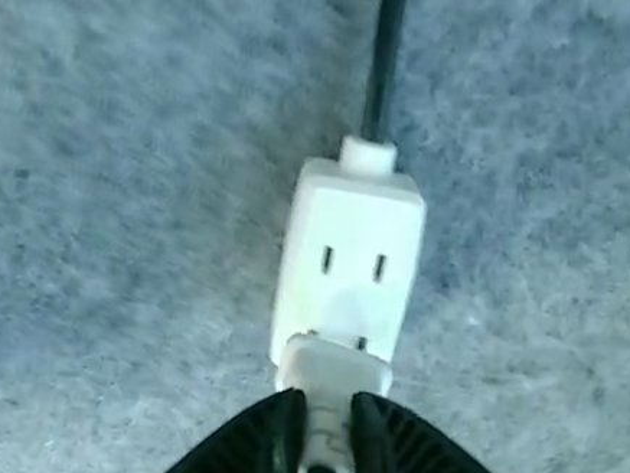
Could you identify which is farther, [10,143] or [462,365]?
[462,365]

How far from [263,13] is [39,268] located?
84 millimetres

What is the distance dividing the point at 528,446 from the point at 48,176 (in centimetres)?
16.7

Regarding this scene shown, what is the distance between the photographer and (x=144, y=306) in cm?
17.5

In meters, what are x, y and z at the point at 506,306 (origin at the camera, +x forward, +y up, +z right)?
(0.190, -0.021, 0.057)

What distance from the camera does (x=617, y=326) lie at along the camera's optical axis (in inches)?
7.75

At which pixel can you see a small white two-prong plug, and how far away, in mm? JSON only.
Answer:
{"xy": [326, 365], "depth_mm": 134}

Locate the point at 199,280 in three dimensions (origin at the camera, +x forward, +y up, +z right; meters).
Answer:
(0.172, -0.012, -0.030)

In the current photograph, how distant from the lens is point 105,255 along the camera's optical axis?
16.8cm

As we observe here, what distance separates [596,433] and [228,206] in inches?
5.76

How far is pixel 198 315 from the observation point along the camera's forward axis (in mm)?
176

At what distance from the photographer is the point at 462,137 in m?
0.167

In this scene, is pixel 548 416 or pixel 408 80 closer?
pixel 408 80

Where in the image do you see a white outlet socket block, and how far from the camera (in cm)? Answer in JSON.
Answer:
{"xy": [348, 255], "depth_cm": 14.3}

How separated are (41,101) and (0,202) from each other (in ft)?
0.089

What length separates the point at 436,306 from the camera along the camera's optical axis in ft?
0.613

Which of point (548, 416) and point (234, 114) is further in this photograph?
point (548, 416)

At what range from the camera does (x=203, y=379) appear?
0.605 feet

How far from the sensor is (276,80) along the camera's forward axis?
0.508 feet
